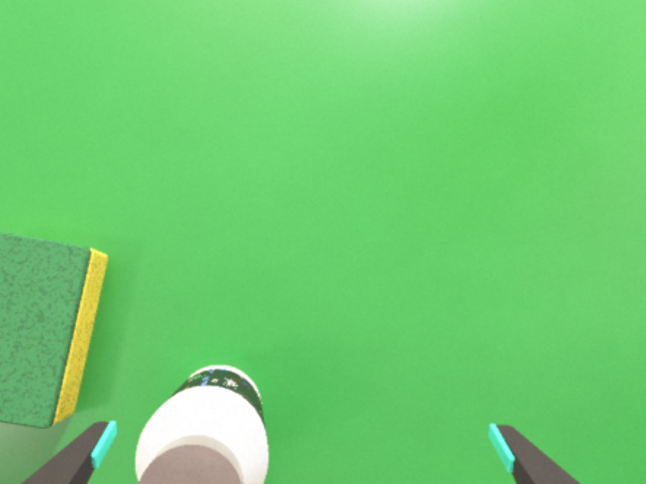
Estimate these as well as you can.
What's the straight distance from point (324, 404) over to the sponge near (18, 330)?
=> ~0.159 meters.
what is distance of the sponge near (18, 330) to the camera
=> ~0.239 meters.
Depth to the bottle near (197, 455), please.
=> ~0.147 meters.
Find the real distance, not the image one, between point (500, 312) and the bottle near (197, 455).
=> ~0.214 meters.
